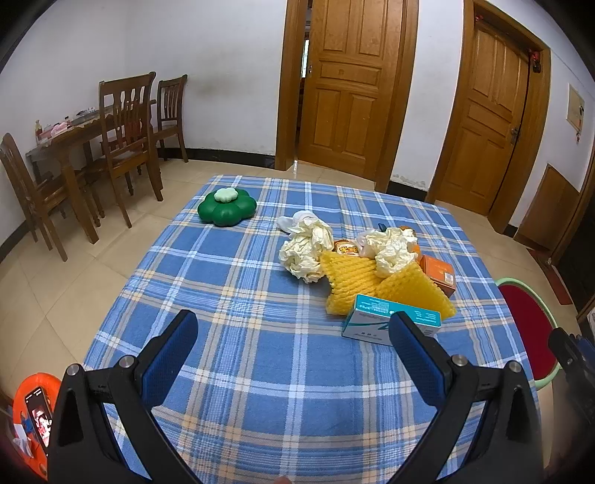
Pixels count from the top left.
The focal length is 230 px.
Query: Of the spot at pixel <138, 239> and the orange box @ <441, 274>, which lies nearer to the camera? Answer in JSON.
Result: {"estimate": "orange box @ <441, 274>"}
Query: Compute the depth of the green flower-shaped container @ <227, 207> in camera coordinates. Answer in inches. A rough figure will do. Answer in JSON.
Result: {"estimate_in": 13}
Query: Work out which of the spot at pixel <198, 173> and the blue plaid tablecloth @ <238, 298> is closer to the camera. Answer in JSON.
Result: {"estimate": "blue plaid tablecloth @ <238, 298>"}
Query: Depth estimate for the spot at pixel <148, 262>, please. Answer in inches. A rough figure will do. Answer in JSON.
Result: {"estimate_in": 11}
